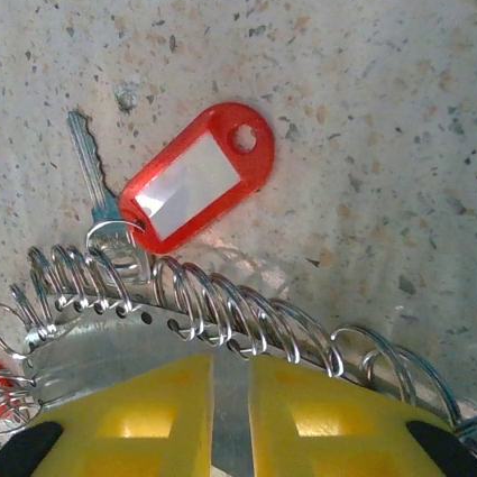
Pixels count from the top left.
- How wide is the red oval plastic key tag at [203, 173] where the fingers would close on it?
- I'd estimate 0.9 in.
